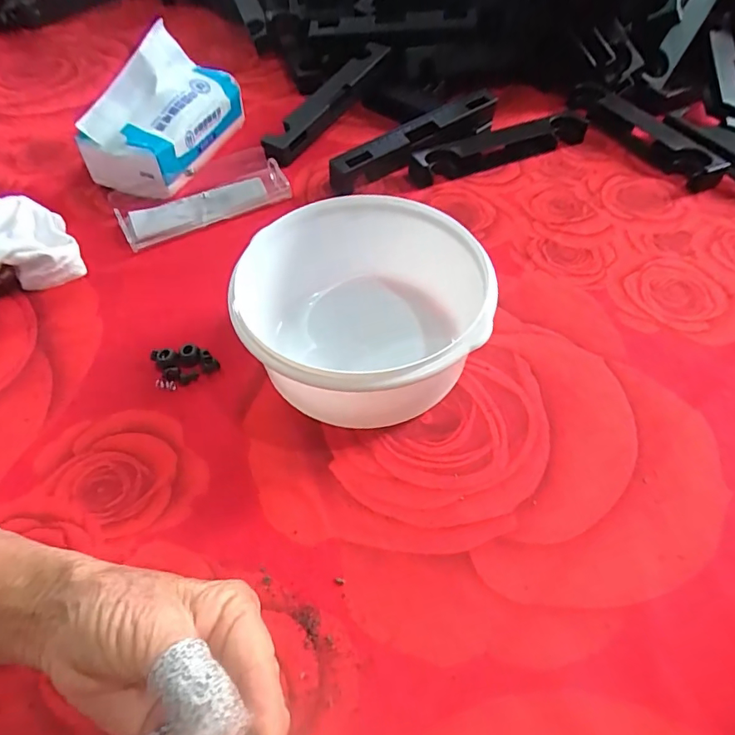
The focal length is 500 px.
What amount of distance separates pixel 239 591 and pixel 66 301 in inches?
12.19

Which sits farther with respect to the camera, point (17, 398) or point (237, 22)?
point (237, 22)

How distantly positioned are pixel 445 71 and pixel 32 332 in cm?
48.9

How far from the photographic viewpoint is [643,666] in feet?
0.809

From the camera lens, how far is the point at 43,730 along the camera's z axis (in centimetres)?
23.5

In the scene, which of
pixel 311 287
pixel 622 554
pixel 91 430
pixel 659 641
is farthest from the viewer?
pixel 311 287

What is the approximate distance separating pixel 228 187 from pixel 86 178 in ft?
0.472

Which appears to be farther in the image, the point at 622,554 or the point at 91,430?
the point at 91,430

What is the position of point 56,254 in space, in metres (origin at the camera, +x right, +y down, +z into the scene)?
(-0.253, -0.092, 0.406)

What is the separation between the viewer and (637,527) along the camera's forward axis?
28.9 cm

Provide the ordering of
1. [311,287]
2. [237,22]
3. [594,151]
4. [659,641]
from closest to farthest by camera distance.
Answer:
[659,641]
[311,287]
[594,151]
[237,22]

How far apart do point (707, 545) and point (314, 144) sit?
477 millimetres

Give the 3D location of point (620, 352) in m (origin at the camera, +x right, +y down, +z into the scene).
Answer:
(0.184, -0.011, 0.363)

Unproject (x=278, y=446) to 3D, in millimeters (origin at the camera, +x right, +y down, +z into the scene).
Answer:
(-60, 53, 334)

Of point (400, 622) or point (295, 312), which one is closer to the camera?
point (400, 622)

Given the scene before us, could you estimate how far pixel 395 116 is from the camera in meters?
0.570

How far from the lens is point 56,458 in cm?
32.5

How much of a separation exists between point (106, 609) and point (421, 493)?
17.6 cm

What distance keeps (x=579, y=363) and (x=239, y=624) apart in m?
0.275

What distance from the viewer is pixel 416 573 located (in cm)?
28.2

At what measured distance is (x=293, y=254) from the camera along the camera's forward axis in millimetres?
367

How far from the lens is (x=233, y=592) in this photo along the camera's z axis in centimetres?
22.8

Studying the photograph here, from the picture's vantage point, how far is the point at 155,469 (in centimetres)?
32.4
